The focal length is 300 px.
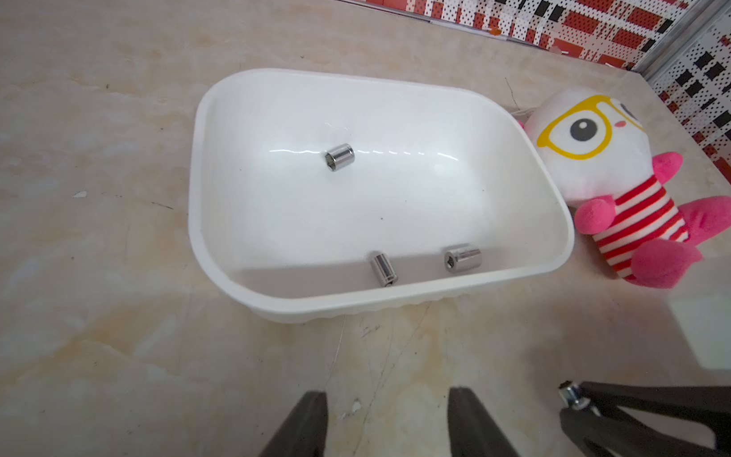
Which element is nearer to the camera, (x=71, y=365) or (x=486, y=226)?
(x=71, y=365)

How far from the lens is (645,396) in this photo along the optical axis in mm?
148

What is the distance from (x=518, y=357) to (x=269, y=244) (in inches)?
7.99

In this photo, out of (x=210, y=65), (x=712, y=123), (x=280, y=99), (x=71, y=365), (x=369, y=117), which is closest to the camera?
(x=71, y=365)

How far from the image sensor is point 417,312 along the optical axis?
0.223 meters

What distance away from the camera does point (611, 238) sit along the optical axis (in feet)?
0.854

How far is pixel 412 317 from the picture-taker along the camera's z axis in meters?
0.220

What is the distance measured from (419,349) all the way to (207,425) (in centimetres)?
13.2

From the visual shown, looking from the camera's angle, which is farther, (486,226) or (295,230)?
(486,226)

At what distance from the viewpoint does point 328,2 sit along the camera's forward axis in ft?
1.358

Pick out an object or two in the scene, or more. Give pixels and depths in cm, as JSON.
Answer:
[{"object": "storage box", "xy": [195, 202], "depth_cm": 15.5}]

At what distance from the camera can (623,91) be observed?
50.4 centimetres

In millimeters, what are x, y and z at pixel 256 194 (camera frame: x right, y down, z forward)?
(-83, -24, 238)

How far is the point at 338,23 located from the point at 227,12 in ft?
0.421

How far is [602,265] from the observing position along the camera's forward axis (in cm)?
28.8

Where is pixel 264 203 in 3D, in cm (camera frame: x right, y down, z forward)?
(-7.6, -1.8, 23.6)

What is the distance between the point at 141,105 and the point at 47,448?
8.84 inches

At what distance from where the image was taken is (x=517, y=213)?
10.00 inches
